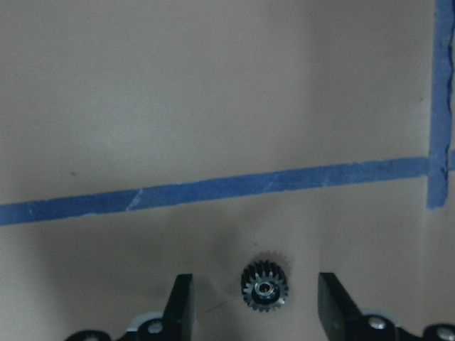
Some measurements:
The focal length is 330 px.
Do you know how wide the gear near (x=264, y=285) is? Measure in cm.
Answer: 2.3cm
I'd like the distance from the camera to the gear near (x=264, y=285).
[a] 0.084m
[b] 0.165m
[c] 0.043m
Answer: b
